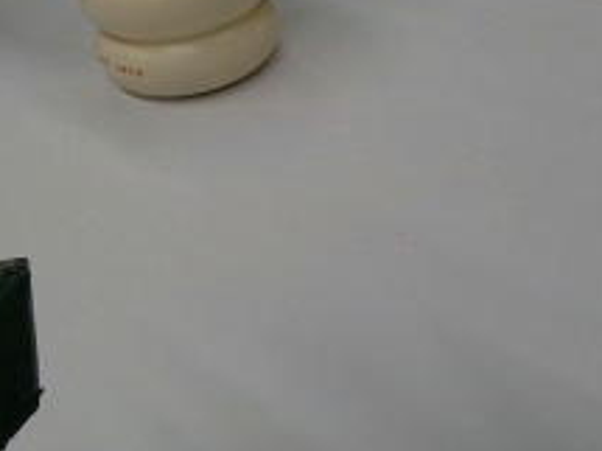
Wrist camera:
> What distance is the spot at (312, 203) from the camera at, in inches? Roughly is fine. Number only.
10
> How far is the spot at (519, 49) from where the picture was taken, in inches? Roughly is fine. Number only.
13
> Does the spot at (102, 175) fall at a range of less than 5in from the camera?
No.
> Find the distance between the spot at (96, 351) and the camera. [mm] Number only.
208
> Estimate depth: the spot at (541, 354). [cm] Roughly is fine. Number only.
19
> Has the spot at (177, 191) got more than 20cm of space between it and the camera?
Yes.
